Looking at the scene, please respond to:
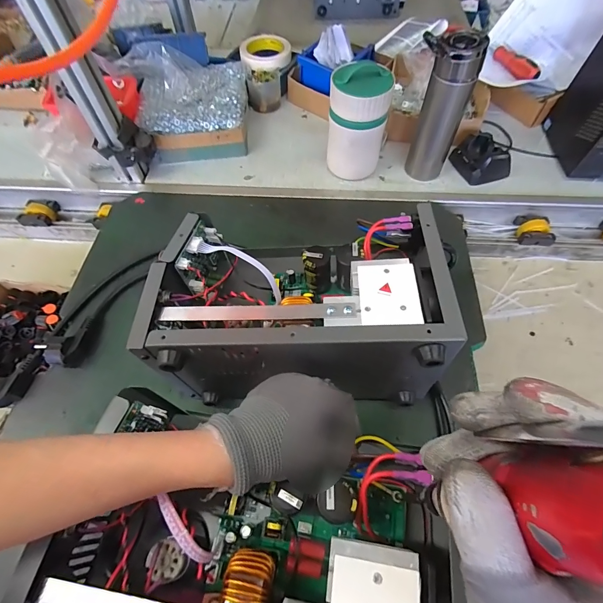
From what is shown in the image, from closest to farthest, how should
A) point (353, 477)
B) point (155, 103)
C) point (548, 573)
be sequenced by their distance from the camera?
point (548, 573) < point (353, 477) < point (155, 103)

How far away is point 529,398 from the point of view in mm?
126

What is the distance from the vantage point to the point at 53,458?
7.59 inches

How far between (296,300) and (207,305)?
8.5cm

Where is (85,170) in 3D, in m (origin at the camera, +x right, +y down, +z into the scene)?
(-0.398, -0.243, 0.625)

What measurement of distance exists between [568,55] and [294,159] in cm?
58.4

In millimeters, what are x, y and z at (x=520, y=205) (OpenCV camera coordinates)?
(384, -170, 594)

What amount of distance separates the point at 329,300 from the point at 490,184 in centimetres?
48.3

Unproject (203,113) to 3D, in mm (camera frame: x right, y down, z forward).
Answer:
(-177, -340, 612)

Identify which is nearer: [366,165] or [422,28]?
[366,165]

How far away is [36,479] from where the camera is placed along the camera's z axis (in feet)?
0.61

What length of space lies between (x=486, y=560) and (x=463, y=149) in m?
0.66

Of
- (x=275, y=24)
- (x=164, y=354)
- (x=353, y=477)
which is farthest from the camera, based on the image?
(x=275, y=24)

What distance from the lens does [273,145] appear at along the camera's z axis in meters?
0.68

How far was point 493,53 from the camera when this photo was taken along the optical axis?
28.07 inches

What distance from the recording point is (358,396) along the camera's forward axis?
315mm

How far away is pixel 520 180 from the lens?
602 mm

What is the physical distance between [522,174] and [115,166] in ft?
2.39

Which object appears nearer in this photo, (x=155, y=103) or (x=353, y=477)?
(x=353, y=477)

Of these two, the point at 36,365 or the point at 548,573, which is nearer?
the point at 548,573

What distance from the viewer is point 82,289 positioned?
0.50m

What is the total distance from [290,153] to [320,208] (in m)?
0.17

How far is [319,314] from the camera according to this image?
0.30m
